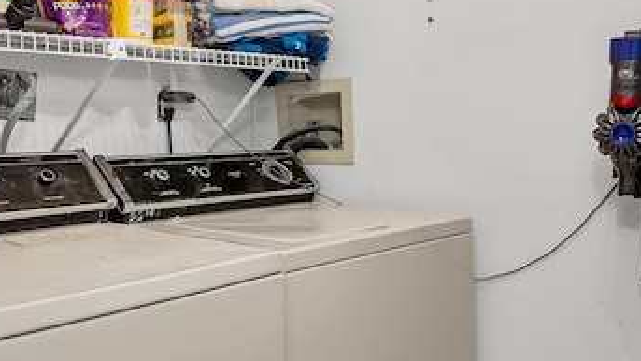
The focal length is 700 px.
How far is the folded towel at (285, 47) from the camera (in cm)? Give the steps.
Endpoints: (227, 49), (327, 33)
Real span ~ 29.9 cm
Apparent span = sqrt((327 - 227)**2 + (49 - 33)**2) = 101 px
Depth = focal length * real span / apparent span = 700 * 29.9 / 101 = 207.2 cm
